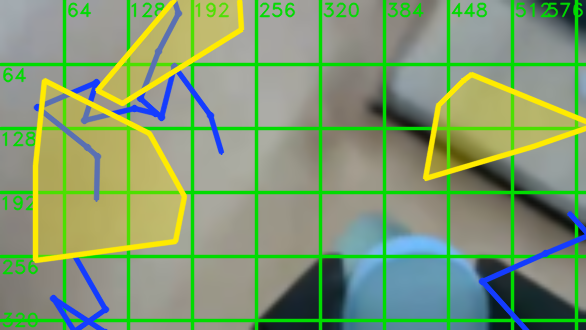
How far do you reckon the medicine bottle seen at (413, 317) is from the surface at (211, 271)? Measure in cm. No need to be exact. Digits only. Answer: 21
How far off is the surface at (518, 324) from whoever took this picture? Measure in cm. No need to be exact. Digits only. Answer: 8
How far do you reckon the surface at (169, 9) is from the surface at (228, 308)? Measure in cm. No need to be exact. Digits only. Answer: 16
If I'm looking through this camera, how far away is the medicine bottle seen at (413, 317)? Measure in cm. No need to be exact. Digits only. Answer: 9
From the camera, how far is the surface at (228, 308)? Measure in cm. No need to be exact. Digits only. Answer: 28
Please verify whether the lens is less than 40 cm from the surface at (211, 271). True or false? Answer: True.
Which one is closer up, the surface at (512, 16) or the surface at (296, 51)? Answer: surface at (512, 16)
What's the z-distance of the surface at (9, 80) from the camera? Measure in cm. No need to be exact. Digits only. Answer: 29
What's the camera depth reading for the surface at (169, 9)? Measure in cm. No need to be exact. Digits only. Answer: 30
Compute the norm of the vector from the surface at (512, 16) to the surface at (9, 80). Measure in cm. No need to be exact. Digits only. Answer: 25
